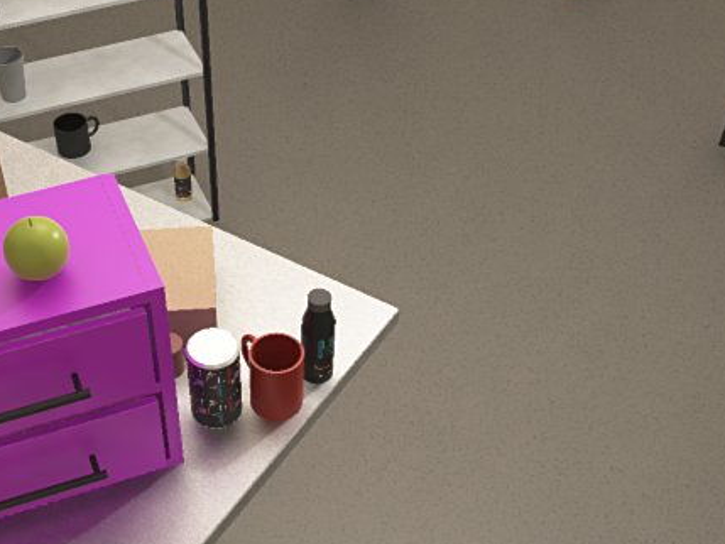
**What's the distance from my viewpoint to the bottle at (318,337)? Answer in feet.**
4.3 feet

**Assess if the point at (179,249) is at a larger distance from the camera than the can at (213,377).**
yes

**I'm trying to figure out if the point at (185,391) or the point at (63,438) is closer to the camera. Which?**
the point at (63,438)

